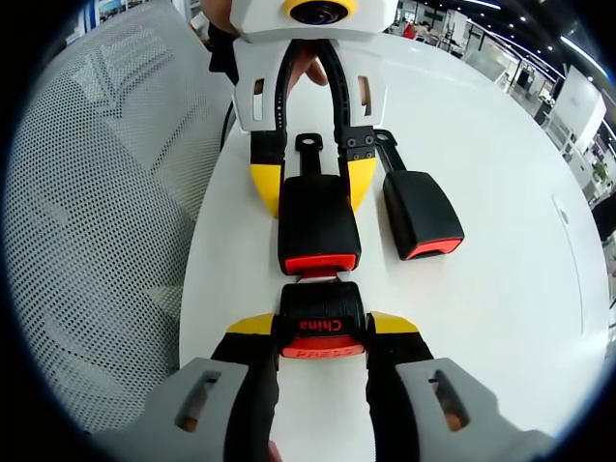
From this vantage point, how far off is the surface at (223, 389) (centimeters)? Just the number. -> 4.6
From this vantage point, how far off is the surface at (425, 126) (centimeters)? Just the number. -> 22.6
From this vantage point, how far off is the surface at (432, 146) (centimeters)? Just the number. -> 20.5
